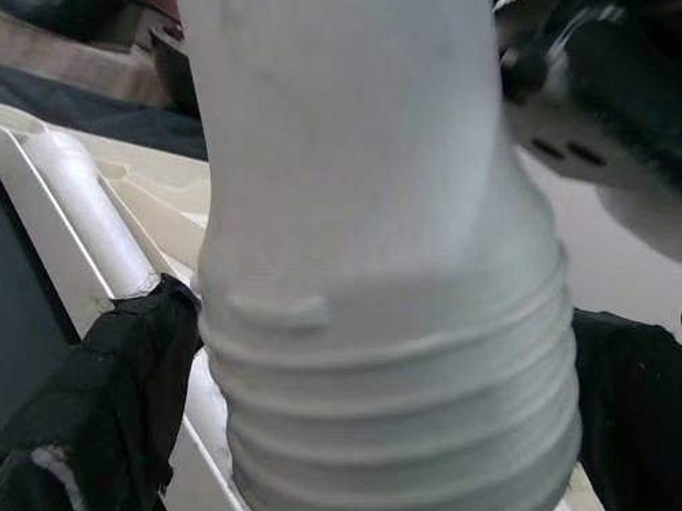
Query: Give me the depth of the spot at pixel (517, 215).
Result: 6.4 cm.
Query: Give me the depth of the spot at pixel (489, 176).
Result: 6.2 cm.
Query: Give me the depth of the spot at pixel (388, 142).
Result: 6.0 cm.
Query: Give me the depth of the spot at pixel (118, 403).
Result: 6.8 cm.
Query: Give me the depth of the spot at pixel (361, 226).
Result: 6.0 cm.
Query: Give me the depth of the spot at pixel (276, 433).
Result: 6.9 cm.
